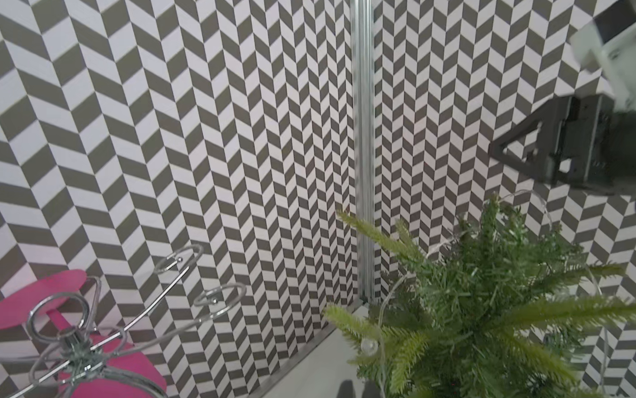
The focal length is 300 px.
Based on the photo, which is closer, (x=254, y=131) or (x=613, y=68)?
(x=613, y=68)

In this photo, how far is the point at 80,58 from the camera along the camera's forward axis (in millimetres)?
312

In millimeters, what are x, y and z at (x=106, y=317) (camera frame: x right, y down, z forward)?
(-253, 133, 371)

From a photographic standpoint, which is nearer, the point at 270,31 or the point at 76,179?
the point at 76,179

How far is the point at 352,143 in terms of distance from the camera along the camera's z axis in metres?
0.657

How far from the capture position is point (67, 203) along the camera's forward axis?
0.330 m

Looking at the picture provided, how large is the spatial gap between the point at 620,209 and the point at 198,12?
2.051 ft

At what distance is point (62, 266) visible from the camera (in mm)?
336

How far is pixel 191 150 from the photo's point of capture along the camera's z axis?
0.406m

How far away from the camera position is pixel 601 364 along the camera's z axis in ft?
1.575

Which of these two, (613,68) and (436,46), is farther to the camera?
(436,46)

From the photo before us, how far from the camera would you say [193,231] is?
0.429m

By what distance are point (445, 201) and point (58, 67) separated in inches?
23.39

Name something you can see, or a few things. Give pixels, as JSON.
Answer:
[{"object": "bulb", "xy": [367, 343]}]

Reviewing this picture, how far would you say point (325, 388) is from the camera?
1.786 ft

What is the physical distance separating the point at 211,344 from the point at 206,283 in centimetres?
10.2

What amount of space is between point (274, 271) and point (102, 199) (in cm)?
29.0

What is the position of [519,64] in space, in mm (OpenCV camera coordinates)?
(302, -187, 444)
